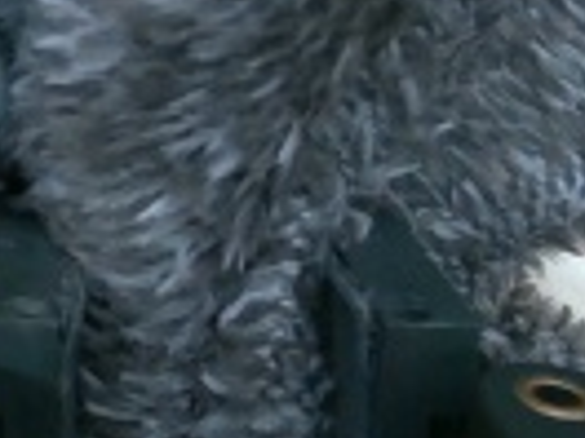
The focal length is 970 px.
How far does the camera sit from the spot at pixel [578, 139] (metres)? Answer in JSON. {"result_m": 0.101}
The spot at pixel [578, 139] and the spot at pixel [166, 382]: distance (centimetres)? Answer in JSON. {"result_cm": 4.8}
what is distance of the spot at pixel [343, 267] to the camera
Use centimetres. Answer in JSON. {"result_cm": 8.5}
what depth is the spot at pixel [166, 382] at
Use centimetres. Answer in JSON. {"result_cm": 8.2}
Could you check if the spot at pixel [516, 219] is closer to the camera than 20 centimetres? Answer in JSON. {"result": true}
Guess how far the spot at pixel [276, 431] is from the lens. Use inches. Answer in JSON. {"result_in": 3.3}
